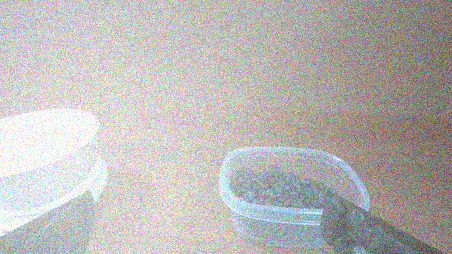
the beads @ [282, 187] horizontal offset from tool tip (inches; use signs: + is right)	+3.3
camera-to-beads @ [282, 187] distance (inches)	11.4
